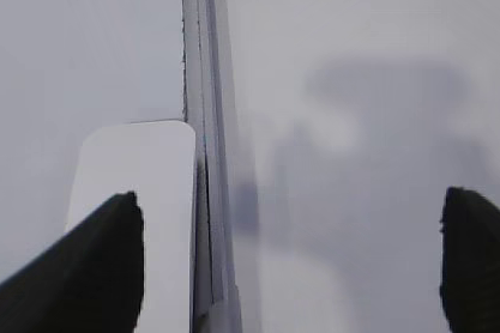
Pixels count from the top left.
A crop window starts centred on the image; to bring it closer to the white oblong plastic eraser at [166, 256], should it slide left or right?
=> left
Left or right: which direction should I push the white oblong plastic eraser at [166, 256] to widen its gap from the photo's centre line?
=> left
